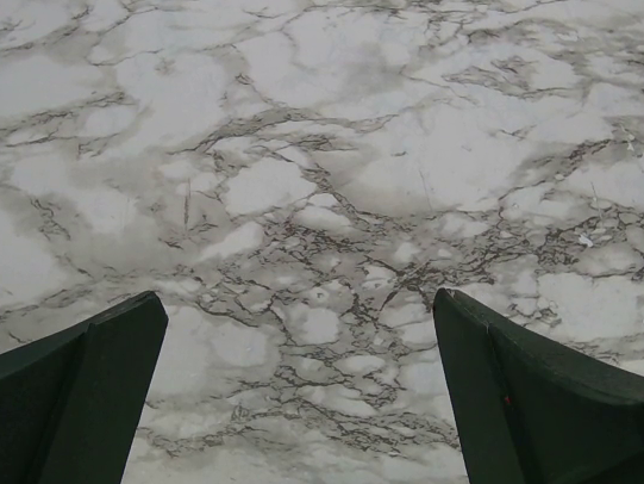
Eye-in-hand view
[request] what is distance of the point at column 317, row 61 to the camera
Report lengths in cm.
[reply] About 35.1 cm.
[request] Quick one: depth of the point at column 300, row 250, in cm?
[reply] About 28.2 cm.
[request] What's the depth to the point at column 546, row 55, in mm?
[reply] About 354 mm.
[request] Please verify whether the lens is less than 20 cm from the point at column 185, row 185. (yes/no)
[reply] No.
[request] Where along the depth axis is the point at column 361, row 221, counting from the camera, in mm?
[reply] About 291 mm.
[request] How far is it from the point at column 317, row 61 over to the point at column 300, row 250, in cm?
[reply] About 15.7 cm.
